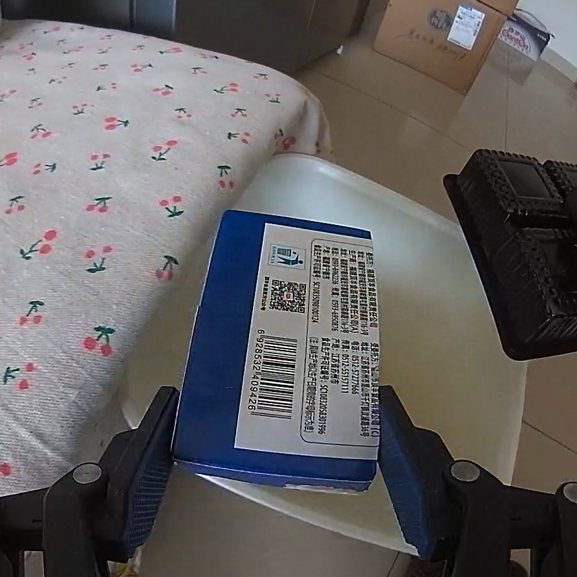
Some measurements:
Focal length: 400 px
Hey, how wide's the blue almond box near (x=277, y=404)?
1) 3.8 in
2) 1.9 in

2

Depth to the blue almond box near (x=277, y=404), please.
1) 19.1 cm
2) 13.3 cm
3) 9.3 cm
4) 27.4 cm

3

